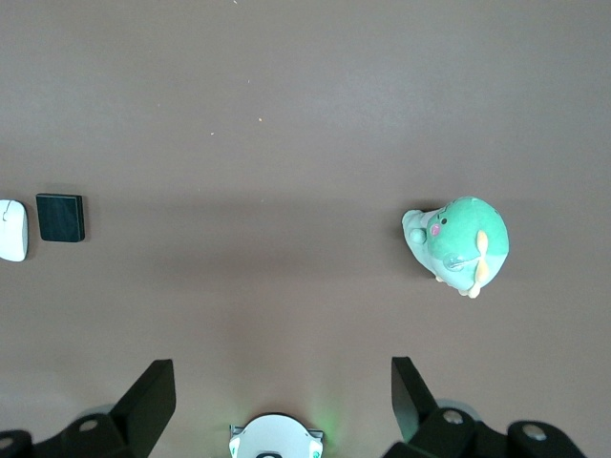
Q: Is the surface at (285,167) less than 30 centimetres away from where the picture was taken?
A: No
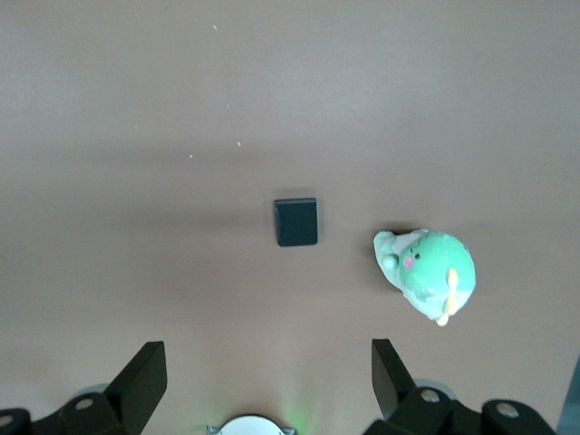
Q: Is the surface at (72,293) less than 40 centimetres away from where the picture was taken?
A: No
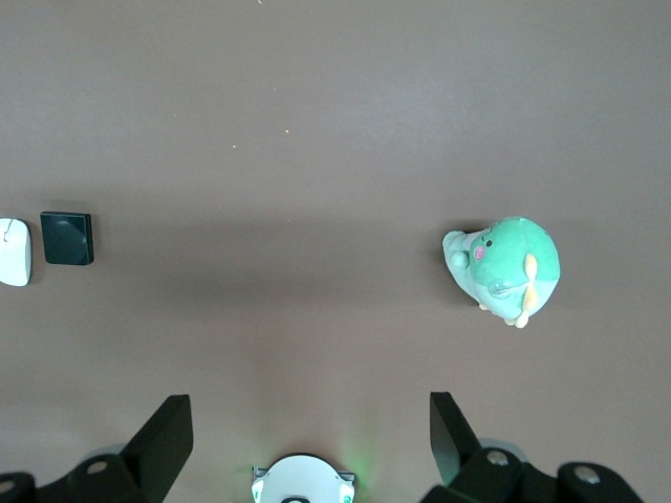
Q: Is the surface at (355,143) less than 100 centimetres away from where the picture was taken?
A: Yes
